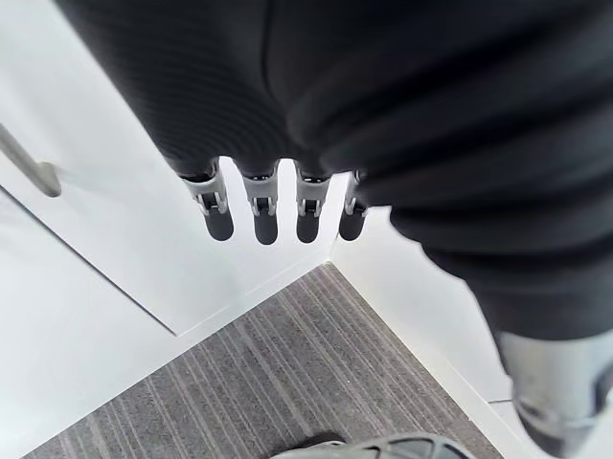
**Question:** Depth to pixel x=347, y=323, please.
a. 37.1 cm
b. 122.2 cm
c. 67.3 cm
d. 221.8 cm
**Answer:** c.

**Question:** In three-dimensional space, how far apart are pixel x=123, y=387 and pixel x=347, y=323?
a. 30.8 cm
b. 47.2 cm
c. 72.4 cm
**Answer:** b.

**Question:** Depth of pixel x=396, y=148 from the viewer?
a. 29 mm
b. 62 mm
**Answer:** b.

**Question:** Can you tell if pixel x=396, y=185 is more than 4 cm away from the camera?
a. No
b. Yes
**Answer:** b.

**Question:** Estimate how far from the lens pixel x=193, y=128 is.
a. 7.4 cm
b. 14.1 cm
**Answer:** a.

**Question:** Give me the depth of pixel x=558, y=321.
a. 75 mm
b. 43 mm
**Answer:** a.

